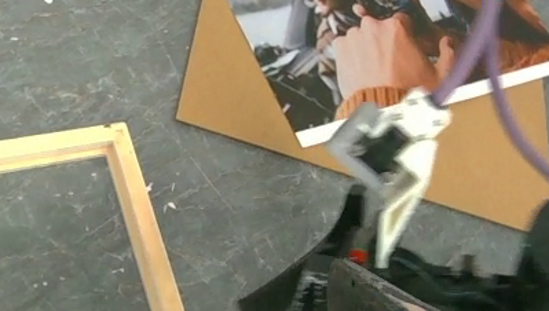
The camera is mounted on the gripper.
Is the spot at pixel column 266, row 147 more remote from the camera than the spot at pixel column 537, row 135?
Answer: Nope.
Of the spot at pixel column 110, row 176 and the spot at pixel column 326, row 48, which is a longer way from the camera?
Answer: That's the spot at pixel column 326, row 48.
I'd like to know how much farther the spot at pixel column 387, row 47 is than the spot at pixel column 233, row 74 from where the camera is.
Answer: The gap is 10.1 cm.
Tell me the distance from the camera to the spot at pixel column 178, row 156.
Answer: The depth is 51.7 cm.
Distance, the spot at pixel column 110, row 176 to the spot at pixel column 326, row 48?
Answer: The distance is about 27.7 cm.
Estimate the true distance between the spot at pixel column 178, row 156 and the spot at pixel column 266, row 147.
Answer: Straight line: 8.6 cm.
